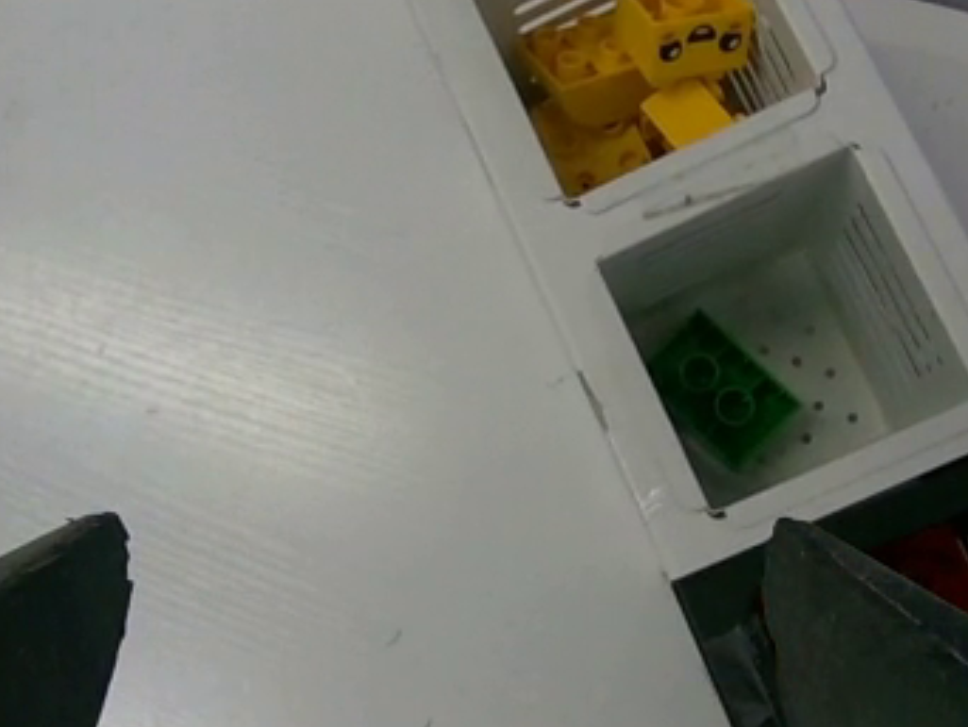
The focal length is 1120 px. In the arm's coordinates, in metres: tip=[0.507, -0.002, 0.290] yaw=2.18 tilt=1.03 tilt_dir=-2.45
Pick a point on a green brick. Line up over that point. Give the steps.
Green brick: pixel (720, 383)
Where the gripper would land: (570, 562)
Error right in the image ≈ 0.054 m
Error up in the image ≈ 0.060 m
Image right, in the arm's axes = (cos(yaw), sin(yaw)) = (cos(2.18), sin(2.18)) = (-0.572, 0.820)
Image up, in the arm's axes = (-sin(yaw), cos(yaw)) = (-0.820, -0.572)
Move = error right * image right + error up * image up = 0.054 * (-0.572, 0.820) + 0.060 * (-0.820, -0.572) = (-0.080, 0.010) m
Goal = tip + move = (0.507, -0.002) + (-0.080, 0.010) = (0.427, 0.008) m
Distance to move = sqrt((-0.080)^2 + 0.010^2) = 0.081 m
Lined up already (within 0.02 m)? 0.081 >= 0.02, so no
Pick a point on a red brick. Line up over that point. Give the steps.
Red brick: pixel (955, 567)
Where the gripper would land: (570, 562)
Error right in the image ≈ 0.124 m
Error up in the image ≈ -0.002 m
Image right, in the arm's axes = (cos(yaw), sin(yaw)) = (cos(2.18), sin(2.18)) = (-0.572, 0.820)
Image up, in the arm's axes = (-sin(yaw), cos(yaw)) = (-0.820, -0.572)
Move = error right * image right + error up * image up = 0.124 * (-0.572, 0.820) + (-0.002) * (-0.820, -0.572) = (-0.069, 0.103) m
Goal = tip + move = (0.507, -0.002) + (-0.069, 0.103) = (0.438, 0.101) m
Distance to move = sqrt((-0.069)^2 + 0.103^2) = 0.124 m
Lined up already (within 0.02 m)? 0.124 >= 0.02, so no
